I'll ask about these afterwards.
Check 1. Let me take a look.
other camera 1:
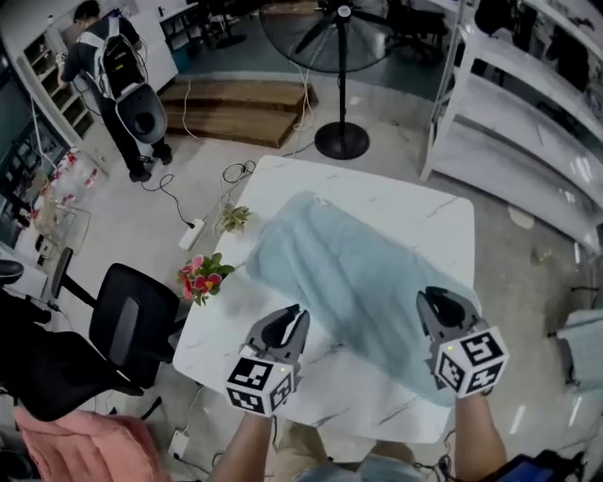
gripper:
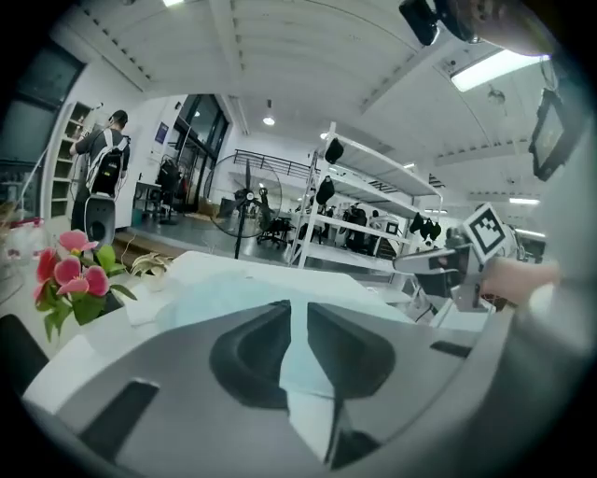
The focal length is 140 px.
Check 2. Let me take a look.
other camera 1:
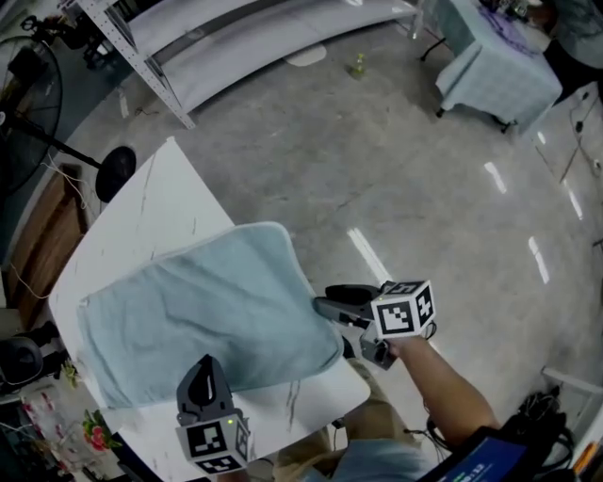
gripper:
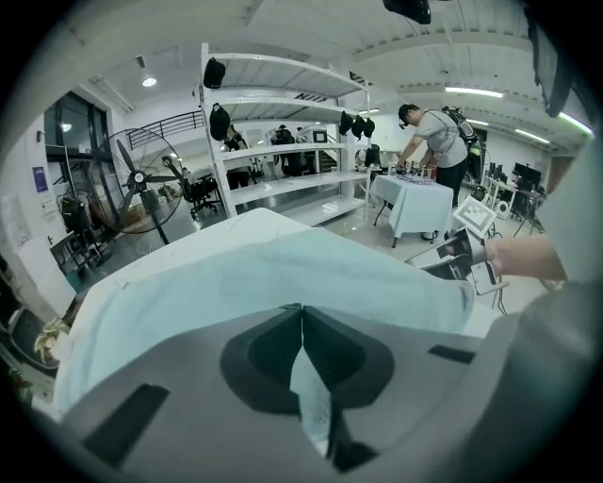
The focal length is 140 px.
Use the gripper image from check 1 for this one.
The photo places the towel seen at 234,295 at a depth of 29.9 cm.
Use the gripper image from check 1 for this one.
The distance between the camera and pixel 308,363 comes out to 16.9 cm.
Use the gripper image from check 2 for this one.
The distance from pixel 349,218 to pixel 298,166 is 144.6 cm.
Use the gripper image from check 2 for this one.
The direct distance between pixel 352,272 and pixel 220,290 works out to 20.4 cm.
